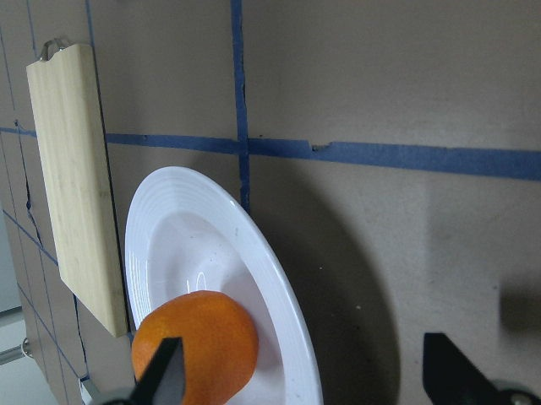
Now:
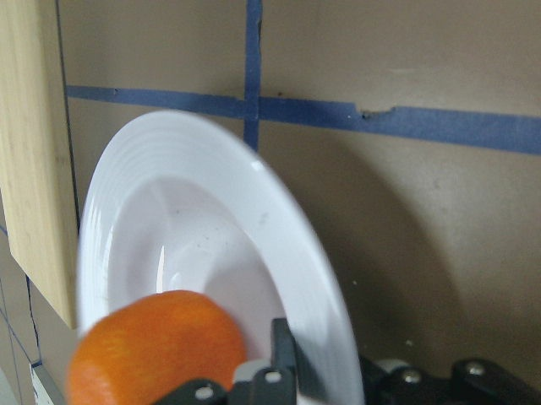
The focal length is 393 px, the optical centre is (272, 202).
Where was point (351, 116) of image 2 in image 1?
[306, 150]
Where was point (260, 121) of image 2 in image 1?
[250, 156]
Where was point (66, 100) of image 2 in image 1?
[106, 146]
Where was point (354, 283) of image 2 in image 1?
[320, 268]
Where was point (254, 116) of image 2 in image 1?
[245, 152]
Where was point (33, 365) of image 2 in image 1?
[81, 380]
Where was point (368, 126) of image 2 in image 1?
[317, 156]
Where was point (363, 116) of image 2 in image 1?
[313, 149]
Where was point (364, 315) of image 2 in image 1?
[328, 291]
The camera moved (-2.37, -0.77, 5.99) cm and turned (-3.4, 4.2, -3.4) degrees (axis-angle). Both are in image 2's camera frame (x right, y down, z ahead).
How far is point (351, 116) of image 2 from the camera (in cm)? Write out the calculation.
Match in image 1: (306, 150)
Lens distortion: small
Without the rotation = (306, 150) rotated by (3.4, -4.2, 3.4) degrees = (281, 128)
Shift in x = 281 - 351 = -70 px
Pixels from centre = 281 - 272 = 9 px
Depth = (focal length · move right - pixels from centre · move ahead) / shift = (393 · (-2.37) - 9 · 5.99) / (-70) = (-931.41 - 53.91) / (-70) = -985.32 / (-70) = 14.1 cm
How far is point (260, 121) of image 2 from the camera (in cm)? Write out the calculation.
Match in image 1: (250, 156)
Lens distortion: small
Without the rotation = (250, 156) rotated by (3.4, -4.2, 3.4) degrees = (224, 130)
Shift in x = 224 - 260 = -36 px
Pixels from centre = 224 - 272 = -48 px
Depth = (focal length · move right - pixels from centre · move ahead) / shift = (393 · (-2.37) - (-48) · 5.99) / (-36) = (-931.41 - (-287.52)) / (-36) = -643.89 / (-36) = 17.9 cm
